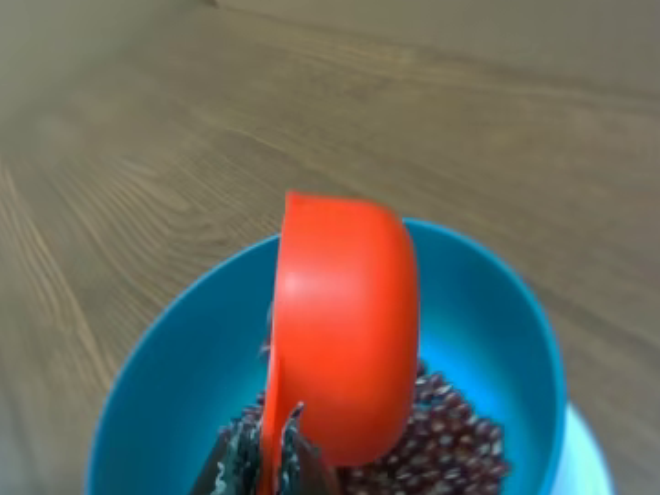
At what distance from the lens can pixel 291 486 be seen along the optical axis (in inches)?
2.94

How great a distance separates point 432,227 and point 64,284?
1.215ft

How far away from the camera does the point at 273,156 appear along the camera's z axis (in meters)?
0.519

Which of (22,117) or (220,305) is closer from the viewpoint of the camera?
(220,305)

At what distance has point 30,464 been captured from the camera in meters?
0.361

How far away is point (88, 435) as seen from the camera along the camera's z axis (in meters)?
0.362

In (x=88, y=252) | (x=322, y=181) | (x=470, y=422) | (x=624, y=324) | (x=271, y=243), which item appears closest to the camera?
(x=470, y=422)

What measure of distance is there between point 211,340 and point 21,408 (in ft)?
0.728

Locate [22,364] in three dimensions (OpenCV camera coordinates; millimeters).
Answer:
(-235, 89, 433)

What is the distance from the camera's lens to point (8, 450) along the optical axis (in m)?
0.376

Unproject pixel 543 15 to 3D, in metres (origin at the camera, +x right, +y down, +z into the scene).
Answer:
(0.148, -0.162, 0.427)

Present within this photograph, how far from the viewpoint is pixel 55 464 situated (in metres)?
0.354

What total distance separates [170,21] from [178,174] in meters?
0.449

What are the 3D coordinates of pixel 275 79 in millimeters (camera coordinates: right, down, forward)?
(-59, -178, 625)

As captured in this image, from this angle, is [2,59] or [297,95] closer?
[297,95]

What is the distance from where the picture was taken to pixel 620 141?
386mm

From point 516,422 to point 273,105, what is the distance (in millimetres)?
433

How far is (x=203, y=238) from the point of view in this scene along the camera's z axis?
466 mm

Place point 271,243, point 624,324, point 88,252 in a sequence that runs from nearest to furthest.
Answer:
point 271,243 < point 624,324 < point 88,252

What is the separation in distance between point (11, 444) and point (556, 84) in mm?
460

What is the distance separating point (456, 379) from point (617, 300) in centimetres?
10.9

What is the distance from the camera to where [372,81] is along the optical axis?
54.9cm

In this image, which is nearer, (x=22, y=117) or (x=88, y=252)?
(x=88, y=252)
